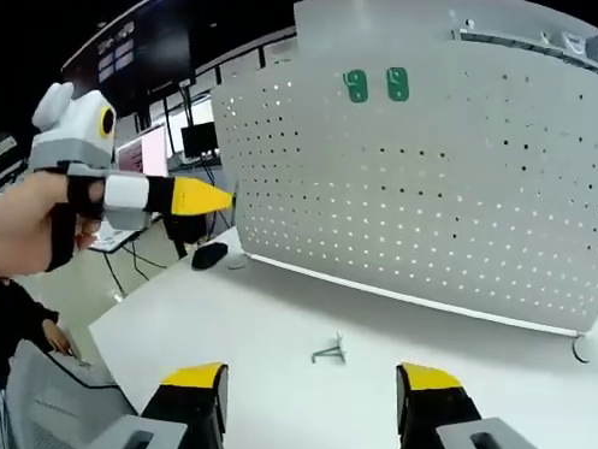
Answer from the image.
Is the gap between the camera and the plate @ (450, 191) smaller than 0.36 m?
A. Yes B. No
A
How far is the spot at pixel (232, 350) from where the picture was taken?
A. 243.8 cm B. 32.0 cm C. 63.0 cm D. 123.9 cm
B
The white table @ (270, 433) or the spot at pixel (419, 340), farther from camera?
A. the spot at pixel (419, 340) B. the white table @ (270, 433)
A
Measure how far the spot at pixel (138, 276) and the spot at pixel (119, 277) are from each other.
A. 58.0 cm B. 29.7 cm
B
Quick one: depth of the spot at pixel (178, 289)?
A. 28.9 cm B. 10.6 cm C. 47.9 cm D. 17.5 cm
C
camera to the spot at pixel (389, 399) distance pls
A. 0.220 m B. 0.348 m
A
